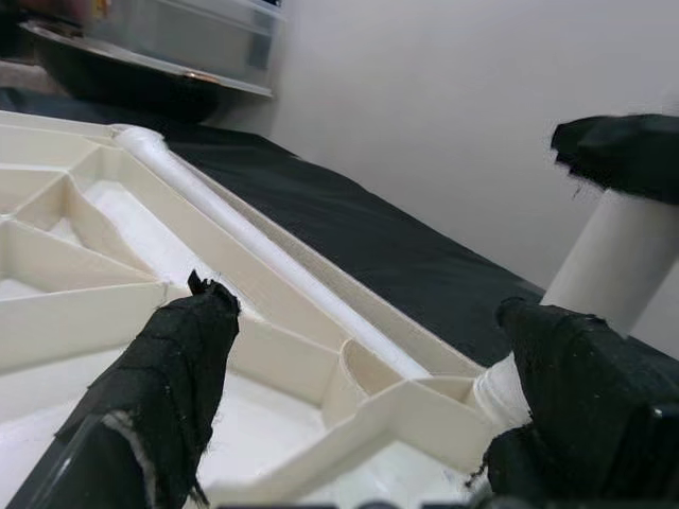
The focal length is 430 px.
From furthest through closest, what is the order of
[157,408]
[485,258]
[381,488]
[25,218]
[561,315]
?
[485,258], [25,218], [381,488], [561,315], [157,408]

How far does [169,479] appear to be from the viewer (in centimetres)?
6.8

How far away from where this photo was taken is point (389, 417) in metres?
0.214

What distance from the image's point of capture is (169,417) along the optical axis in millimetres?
68

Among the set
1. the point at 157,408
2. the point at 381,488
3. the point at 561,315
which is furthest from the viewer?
the point at 381,488

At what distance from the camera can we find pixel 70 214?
30.9 cm

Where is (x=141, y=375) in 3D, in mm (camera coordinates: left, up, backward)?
(30, -18, -65)

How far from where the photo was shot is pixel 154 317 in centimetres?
8.2

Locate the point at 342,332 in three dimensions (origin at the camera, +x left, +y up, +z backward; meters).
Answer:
(0.001, -0.045, -0.257)

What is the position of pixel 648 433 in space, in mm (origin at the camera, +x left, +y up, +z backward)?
(-44, -25, -63)

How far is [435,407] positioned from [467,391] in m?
0.025

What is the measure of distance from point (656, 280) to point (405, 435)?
14.5cm

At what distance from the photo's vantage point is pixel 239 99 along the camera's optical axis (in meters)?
0.912

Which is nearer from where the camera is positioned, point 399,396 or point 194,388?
point 194,388

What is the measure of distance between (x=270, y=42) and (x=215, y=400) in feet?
2.933

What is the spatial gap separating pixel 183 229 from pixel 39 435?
205mm

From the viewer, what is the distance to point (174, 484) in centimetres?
7.0

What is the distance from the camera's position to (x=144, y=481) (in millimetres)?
63

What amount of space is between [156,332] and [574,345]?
0.075 metres

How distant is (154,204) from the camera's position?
1.226 ft

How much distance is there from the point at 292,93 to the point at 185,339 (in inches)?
35.44

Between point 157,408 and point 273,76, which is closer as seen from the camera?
point 157,408
